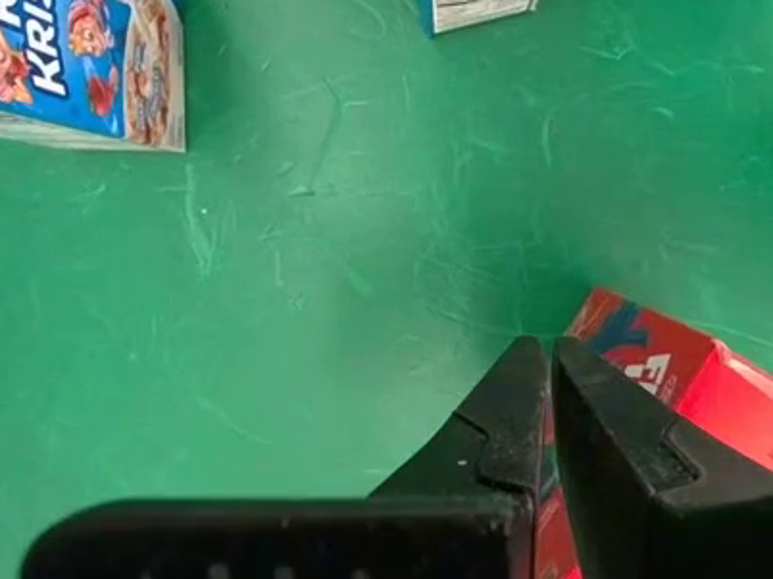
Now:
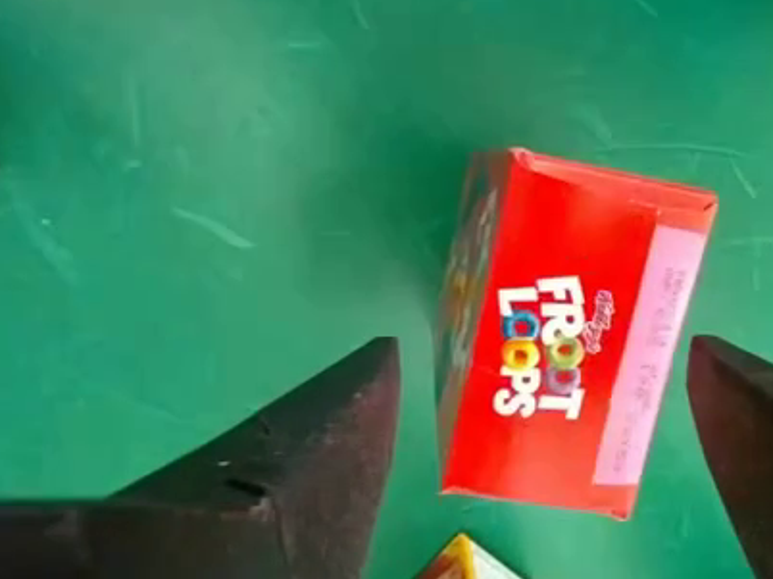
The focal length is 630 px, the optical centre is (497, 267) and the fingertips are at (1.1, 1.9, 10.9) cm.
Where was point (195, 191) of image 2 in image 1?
[344, 234]
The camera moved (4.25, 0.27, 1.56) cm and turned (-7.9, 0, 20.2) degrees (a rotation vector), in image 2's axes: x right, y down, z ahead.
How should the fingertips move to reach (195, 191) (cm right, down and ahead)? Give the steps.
In image 1: (344, 234)
Lens distortion: small
Corrected for the turn = (344, 234) rotated by (7.9, 0, -20.2) degrees = (325, 204)
Parallax in x = 325 - 195 = 130 px
Pixels from centre = 325 - 497 = -172 px
Depth = (focal length * move right - pixels from centre * move ahead) / parallax = (630 * 4.25 - (-172) * 1.56) / 130 = (2677.5 - (-268.32)) / 130 = 2945.82 / 130 = 22.7 cm
Right of the camera = (x - centre x) * depth / focal length = (195 - 497) * 22.7 / 630 = -10.9 cm
Down from the camera = (y - centre y) * depth / focal length = (191 - 267) * 22.7 / 630 = -2.7 cm
From the fingertips = (right, down, depth) - fingertips = (-10.9, -2.7, 22.7) - (1.1, 1.9, 10.9) = (-12.0, -4.6, 11.8) cm
Between the fingers? no
